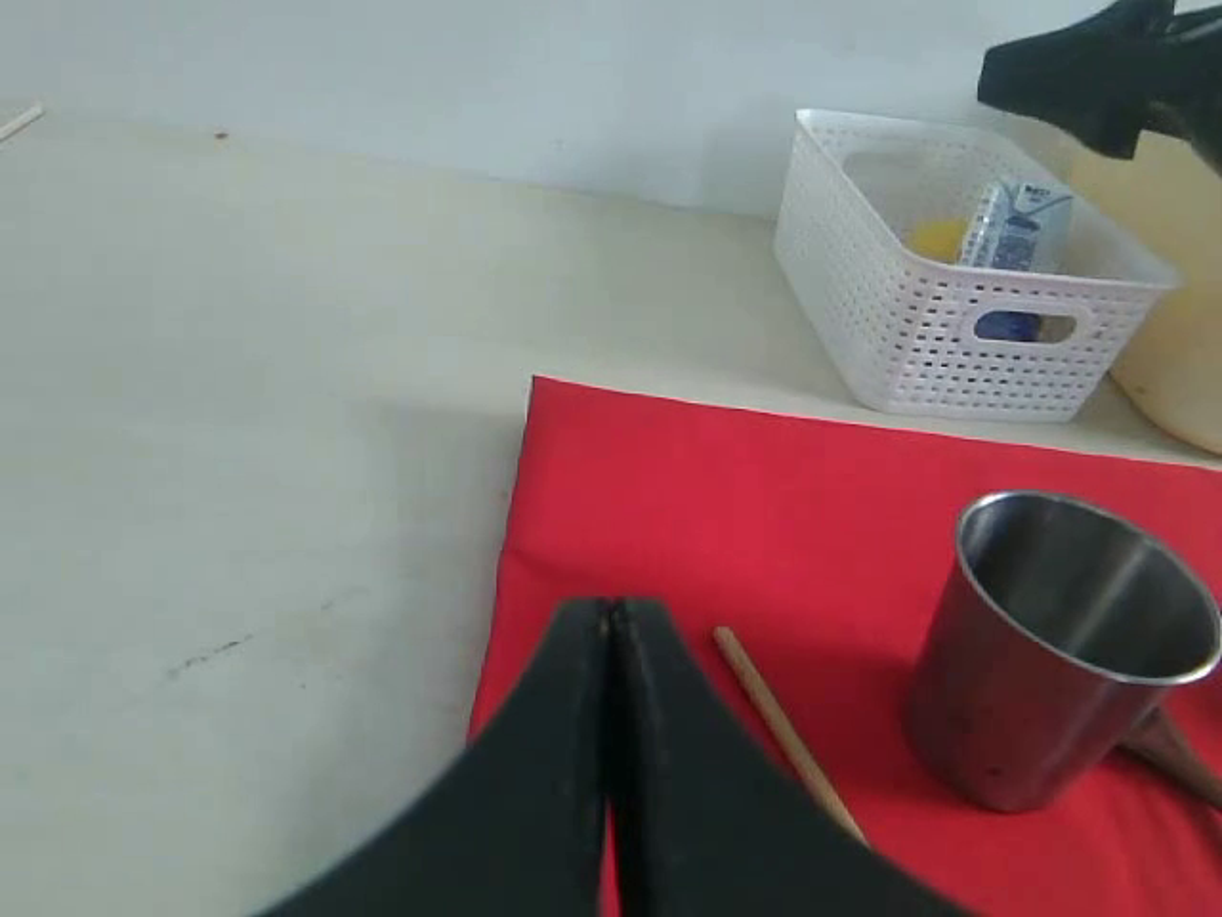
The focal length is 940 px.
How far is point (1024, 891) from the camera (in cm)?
28.4
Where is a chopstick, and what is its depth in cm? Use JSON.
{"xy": [783, 726], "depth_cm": 31.3}
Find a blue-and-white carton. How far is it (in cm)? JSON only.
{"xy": [1012, 218], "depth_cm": 50.2}
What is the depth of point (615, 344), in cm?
50.7
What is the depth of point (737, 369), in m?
0.505
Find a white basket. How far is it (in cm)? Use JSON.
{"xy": [965, 287], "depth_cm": 44.1}
